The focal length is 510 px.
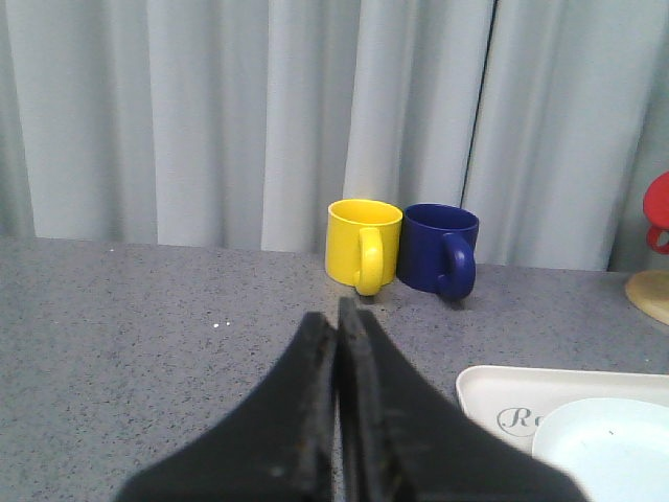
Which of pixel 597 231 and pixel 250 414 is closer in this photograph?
pixel 250 414

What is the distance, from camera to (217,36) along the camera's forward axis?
1.990 ft

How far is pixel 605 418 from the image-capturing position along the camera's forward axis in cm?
39.9

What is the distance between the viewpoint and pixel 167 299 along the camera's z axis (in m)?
0.550

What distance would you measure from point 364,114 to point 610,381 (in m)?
0.378

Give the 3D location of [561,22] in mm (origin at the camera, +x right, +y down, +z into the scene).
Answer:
(257, -233, 587)

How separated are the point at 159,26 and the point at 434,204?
1.258 ft

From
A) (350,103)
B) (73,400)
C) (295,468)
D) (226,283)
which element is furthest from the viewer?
(350,103)

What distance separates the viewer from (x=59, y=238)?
0.679 meters

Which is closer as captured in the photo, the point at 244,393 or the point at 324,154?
the point at 244,393

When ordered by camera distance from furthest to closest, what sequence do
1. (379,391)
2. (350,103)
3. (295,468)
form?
1. (350,103)
2. (379,391)
3. (295,468)

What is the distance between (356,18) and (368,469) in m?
0.594

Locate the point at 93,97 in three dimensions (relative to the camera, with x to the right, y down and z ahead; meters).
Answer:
(-0.294, -0.158, 0.629)

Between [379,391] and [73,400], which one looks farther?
[73,400]

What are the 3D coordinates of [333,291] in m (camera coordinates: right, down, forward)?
(-0.002, 0.073, 0.589)

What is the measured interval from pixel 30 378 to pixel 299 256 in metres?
0.332

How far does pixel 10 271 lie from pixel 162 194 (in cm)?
18.7

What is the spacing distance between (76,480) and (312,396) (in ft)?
1.080

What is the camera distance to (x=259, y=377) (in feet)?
1.437

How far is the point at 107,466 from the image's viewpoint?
344mm

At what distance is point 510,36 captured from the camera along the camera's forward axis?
1.876 ft

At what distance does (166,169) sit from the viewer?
641 millimetres

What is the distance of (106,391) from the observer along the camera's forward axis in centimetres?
41.1
